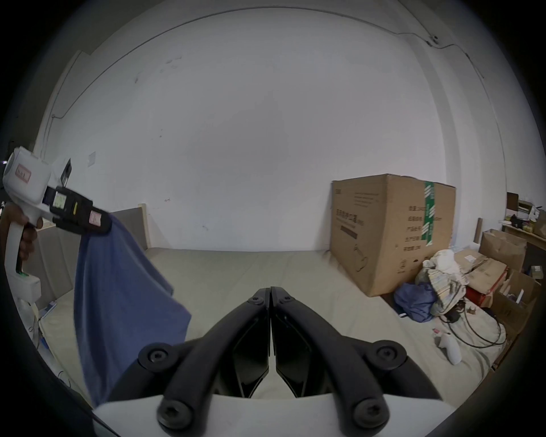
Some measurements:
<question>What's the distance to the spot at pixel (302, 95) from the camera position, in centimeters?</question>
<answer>~96.4 cm</answer>
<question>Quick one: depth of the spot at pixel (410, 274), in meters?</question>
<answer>~0.526 m</answer>
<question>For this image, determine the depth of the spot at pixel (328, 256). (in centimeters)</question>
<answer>~101.4 cm</answer>
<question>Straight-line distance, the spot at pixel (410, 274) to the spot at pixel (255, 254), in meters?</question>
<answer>~0.916 m</answer>
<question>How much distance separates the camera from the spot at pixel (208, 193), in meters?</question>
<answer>~1.101 m</answer>
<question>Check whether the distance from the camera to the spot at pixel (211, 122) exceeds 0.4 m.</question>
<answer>yes</answer>
